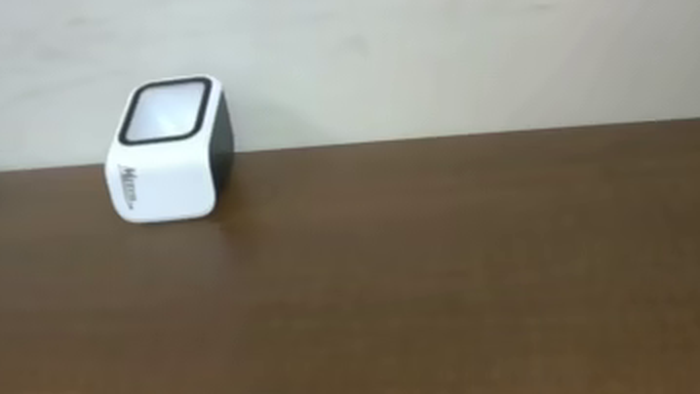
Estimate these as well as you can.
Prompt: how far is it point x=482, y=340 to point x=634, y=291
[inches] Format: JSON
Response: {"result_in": 4.0}

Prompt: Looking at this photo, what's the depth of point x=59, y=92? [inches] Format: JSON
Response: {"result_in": 25.8}

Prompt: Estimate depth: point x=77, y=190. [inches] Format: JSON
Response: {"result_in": 24.9}

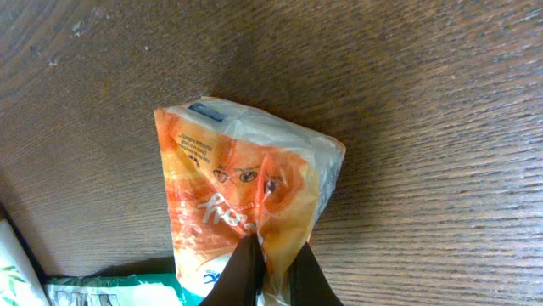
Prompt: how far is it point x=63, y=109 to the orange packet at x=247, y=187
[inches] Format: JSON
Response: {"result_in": 4.9}

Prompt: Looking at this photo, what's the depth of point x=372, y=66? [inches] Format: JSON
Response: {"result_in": 2.8}

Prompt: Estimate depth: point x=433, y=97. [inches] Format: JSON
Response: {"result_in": 2.7}

